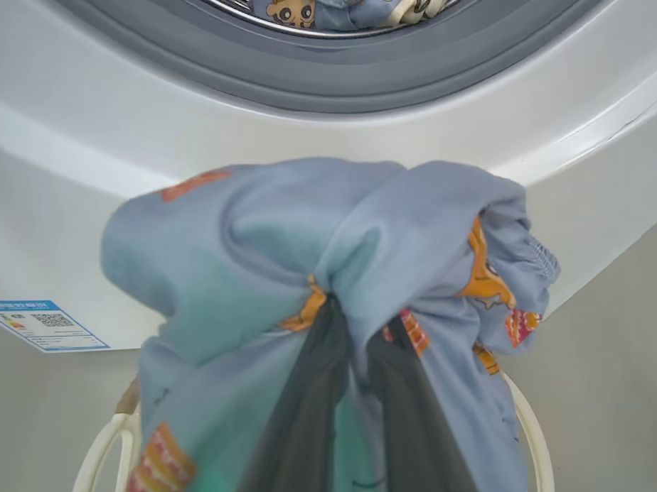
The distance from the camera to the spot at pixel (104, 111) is 17.3 centimeters.
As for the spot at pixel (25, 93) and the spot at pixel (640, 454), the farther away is the spot at pixel (640, 454).
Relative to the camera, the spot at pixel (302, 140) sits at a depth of 19.6 centimeters.
